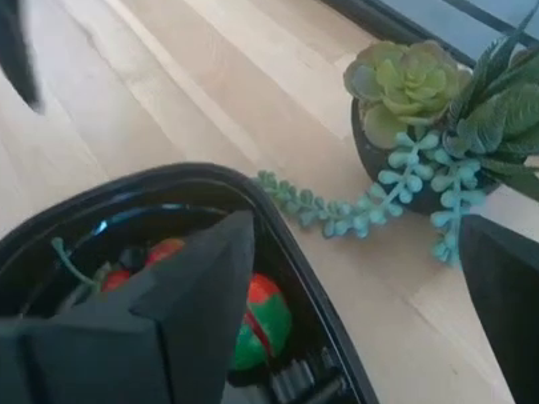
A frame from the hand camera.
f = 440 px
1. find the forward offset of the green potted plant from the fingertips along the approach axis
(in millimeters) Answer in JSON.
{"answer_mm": 111}
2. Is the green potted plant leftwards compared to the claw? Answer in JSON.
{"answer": false}
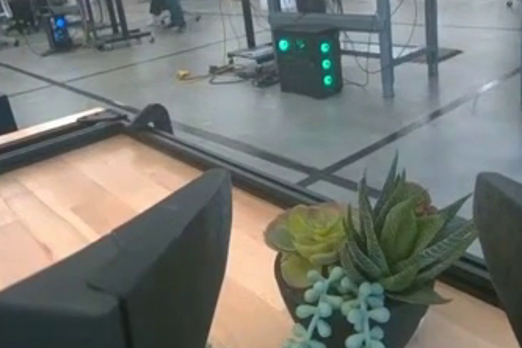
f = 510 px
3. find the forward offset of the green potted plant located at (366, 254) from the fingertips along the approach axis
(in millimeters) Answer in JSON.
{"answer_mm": 148}
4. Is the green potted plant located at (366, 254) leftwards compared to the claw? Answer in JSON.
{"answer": false}
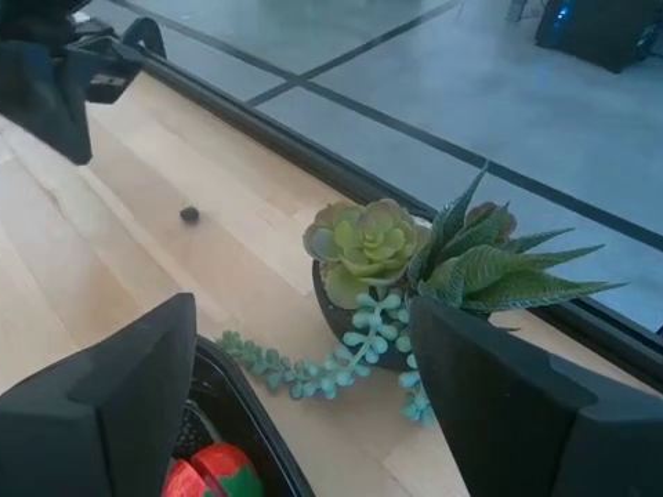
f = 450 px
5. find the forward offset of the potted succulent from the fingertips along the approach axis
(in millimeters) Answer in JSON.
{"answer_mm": 125}
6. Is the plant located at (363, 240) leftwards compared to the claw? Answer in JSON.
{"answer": false}
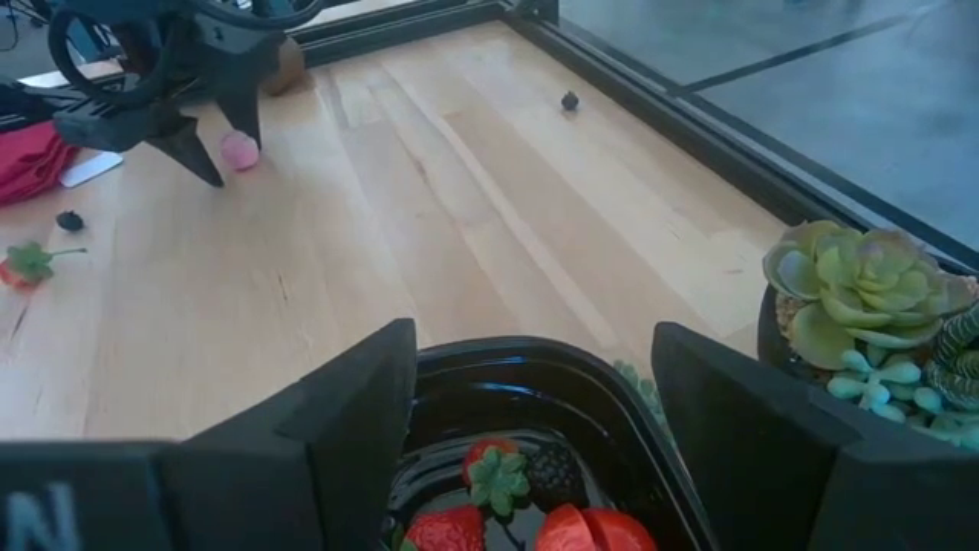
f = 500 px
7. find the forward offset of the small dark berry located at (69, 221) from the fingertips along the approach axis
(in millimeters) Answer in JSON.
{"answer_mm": 280}
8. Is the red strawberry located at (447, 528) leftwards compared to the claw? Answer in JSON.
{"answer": true}
